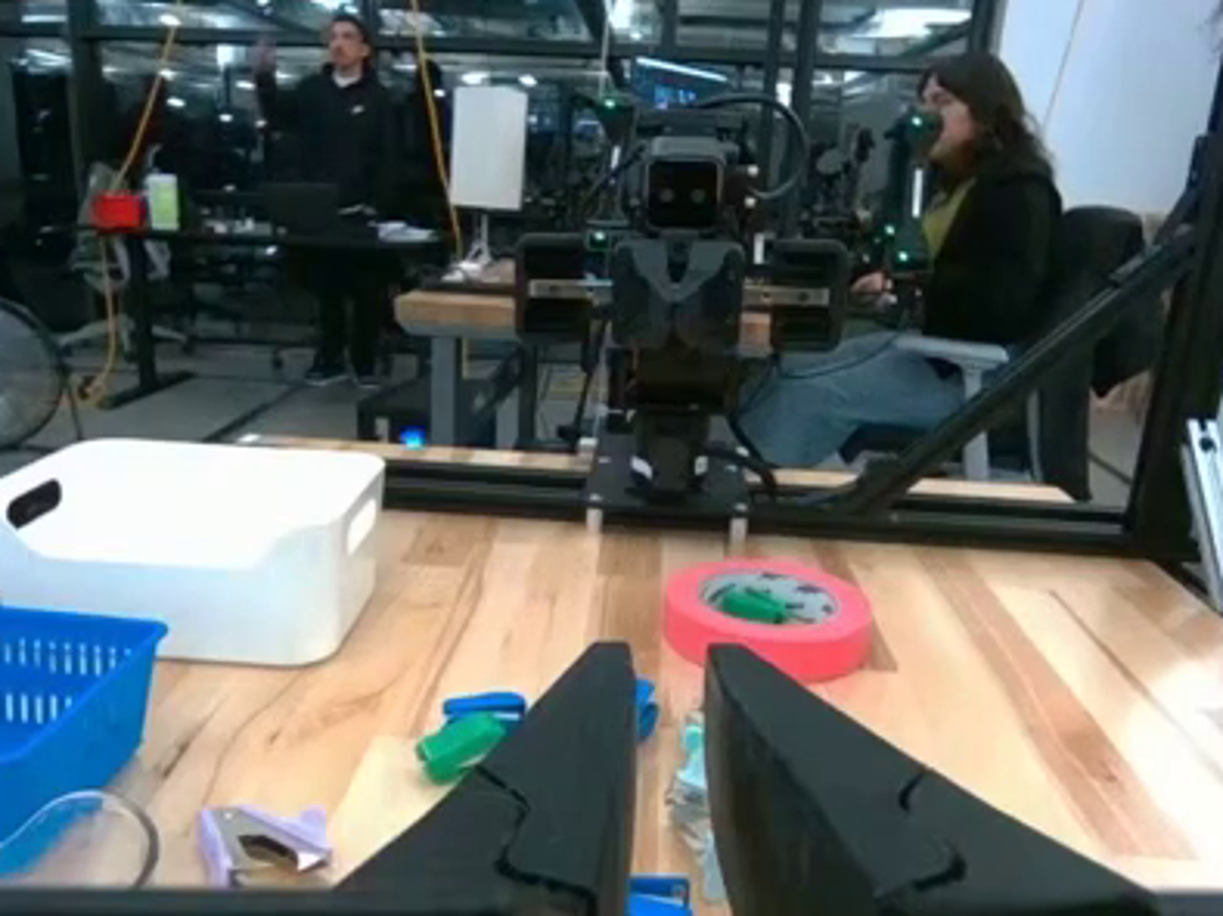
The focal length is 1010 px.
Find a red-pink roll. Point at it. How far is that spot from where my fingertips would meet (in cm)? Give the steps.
Where the fingertips would meet: pixel (674, 685), depth ~ 11.0 cm
Red-pink roll: pixel (817, 650), depth ~ 53.1 cm
Ahead = object depth - fingertip depth = 53.1 - 11.0 = 42.1 cm
Right of the fingertips ~ 11.5 cm
Down from the fingertips ~ 5.5 cm
Distance = sqrt(ahead**2 + right**2 + down**2) = sqrt(42.1**2 + 11.5**2 + 5.5**2) = 44.0 cm
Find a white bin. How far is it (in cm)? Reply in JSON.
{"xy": [116, 526], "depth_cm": 62.3}
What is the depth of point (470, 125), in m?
2.175
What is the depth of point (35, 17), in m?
4.501
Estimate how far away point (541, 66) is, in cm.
456.4
